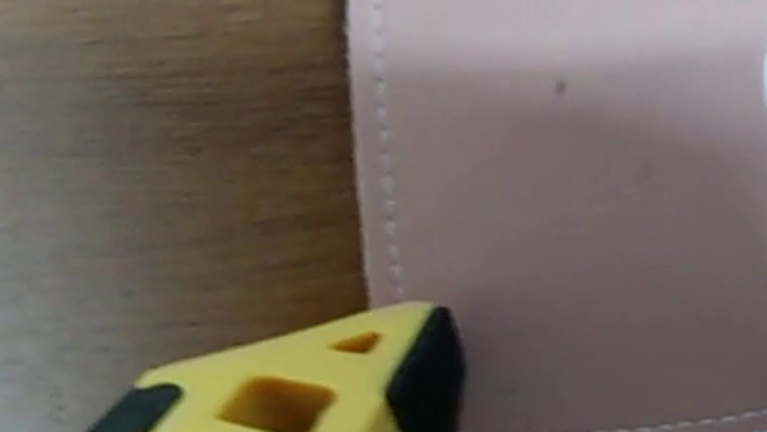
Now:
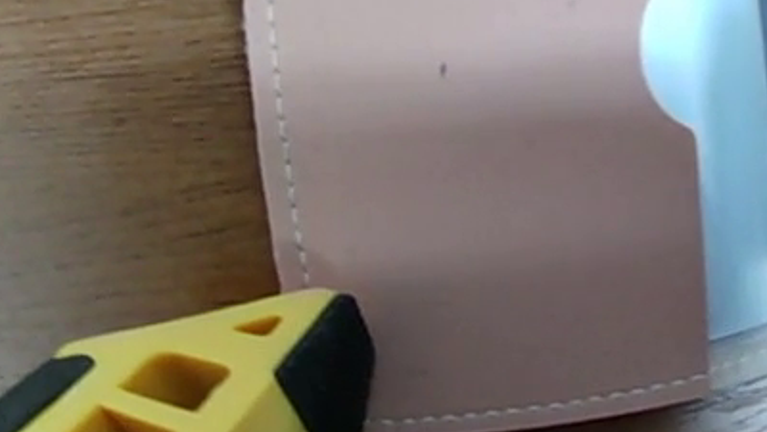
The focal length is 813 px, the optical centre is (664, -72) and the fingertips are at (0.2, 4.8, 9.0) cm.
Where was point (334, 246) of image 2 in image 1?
[431, 260]
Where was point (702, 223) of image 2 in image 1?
out of view
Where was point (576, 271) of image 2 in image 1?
[679, 298]
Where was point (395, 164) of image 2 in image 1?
[502, 179]
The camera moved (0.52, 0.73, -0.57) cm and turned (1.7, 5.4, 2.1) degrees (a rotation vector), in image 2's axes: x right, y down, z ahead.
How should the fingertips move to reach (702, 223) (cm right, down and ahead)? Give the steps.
In image 1: out of view, so can't triangulate
Depth by eye ≈ 11.1 cm
Right of the camera ≈ 0.6 cm
Down from the camera ≈ 4.2 cm
Offset = (right, down, depth) - fingertips = (0.6, 4.2, 11.1) - (0.2, 4.8, 9.0) = (0.4, -0.6, 2.1) cm
Between the fingers? no
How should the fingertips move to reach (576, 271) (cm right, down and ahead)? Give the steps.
In image 1: (679, 298)
Lens distortion: too large to triangulate
Depth by eye ≈ 10.4 cm
Right of the camera ≈ -1.2 cm
Down from the camera ≈ 4.7 cm
Offset = (right, down, depth) - fingertips = (-1.2, 4.7, 10.4) - (0.2, 4.8, 9.0) = (-1.4, -0.1, 1.4) cm
Between the fingers? maybe
